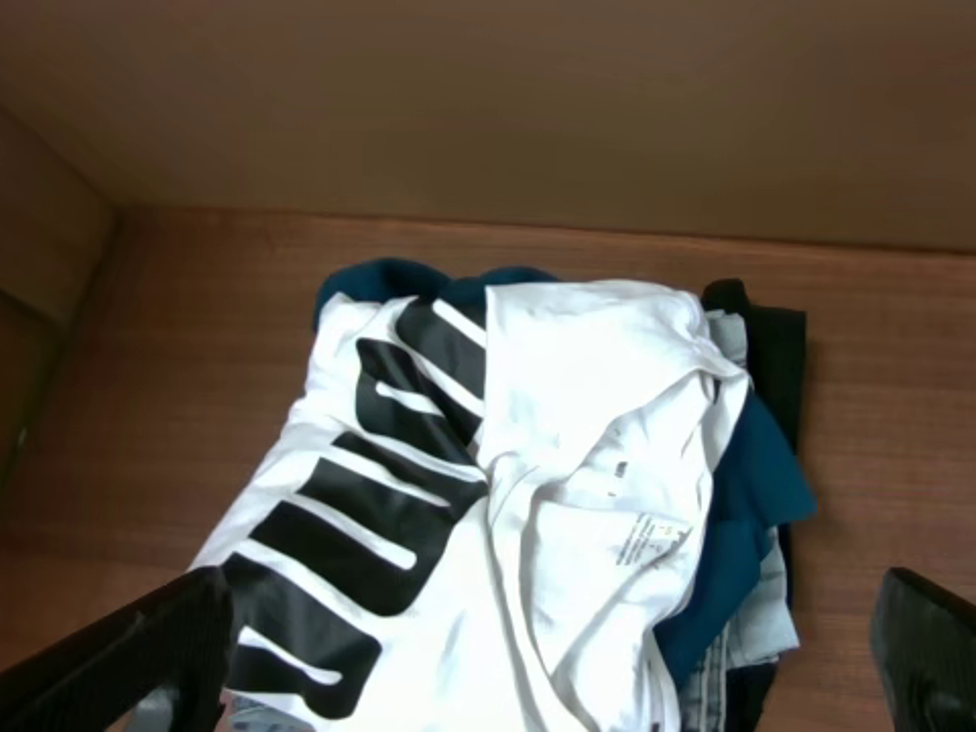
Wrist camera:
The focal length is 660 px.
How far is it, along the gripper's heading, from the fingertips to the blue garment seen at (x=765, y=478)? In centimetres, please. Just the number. 20.5
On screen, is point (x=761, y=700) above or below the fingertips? Below
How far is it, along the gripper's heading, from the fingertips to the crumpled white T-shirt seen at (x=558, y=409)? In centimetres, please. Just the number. 19.6
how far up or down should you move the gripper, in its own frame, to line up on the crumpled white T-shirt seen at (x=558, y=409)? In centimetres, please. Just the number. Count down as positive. 8.0
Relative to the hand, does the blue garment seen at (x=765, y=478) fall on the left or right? right
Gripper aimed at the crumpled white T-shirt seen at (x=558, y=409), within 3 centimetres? No
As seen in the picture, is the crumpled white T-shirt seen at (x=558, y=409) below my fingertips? No
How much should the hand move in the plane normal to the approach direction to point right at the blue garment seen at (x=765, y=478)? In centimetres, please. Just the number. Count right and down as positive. (10.5, 12.5)
